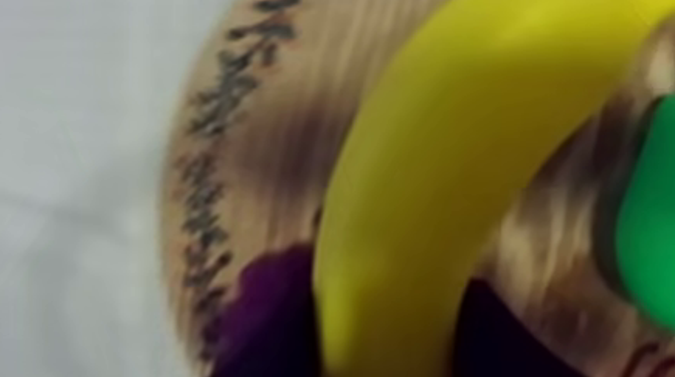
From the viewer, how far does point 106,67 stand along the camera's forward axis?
0.257 meters

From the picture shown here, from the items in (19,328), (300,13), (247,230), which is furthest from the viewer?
(19,328)

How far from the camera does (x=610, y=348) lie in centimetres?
22.8

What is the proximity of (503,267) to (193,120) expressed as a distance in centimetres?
14.0

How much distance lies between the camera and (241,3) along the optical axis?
0.228 meters

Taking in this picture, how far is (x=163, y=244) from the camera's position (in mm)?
259

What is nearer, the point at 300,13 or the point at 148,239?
the point at 300,13

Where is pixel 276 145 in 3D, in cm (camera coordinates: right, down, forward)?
(-2.4, -1.7, 24.0)

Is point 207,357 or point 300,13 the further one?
point 207,357

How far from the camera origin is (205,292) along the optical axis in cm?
26.1

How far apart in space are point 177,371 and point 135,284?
47mm

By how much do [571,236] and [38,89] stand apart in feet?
0.833

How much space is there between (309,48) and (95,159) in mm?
116

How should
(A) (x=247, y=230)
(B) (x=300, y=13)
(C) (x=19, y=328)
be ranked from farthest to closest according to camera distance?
(C) (x=19, y=328)
(A) (x=247, y=230)
(B) (x=300, y=13)

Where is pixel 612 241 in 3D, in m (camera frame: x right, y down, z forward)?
(0.109, 0.021, 0.220)

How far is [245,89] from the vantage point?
0.775ft

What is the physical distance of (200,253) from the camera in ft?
0.842

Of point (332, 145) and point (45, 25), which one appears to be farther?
point (45, 25)

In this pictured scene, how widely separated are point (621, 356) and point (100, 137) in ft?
0.826

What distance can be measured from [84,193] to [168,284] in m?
0.061

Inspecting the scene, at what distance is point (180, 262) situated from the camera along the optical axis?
25.9 centimetres

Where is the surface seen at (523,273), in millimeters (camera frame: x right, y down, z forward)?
(75, 34, 232)

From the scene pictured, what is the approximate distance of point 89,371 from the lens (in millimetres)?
287
